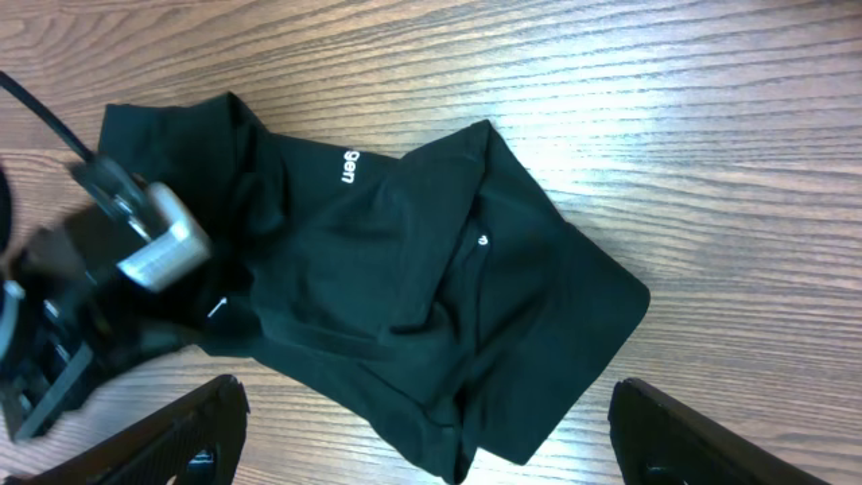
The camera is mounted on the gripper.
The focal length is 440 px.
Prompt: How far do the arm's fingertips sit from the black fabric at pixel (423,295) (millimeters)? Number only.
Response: 192

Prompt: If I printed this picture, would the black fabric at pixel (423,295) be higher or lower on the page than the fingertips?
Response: higher

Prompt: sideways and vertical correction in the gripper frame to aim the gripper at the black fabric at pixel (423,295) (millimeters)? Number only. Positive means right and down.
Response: -3, 81

